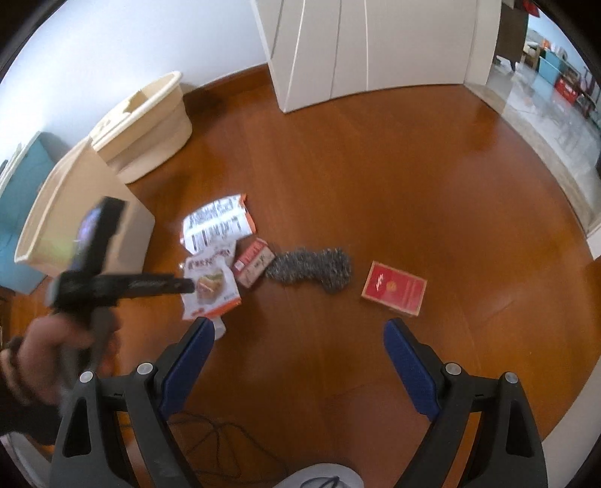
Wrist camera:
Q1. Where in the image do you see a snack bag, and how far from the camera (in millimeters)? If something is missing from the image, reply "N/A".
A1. x=213, y=285, 300 mm

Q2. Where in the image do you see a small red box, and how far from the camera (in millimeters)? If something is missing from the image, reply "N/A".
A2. x=251, y=266, 315 mm

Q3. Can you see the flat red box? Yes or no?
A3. Yes

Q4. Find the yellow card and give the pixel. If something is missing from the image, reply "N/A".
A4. N/A

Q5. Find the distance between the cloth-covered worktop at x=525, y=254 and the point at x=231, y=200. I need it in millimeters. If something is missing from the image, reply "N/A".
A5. N/A

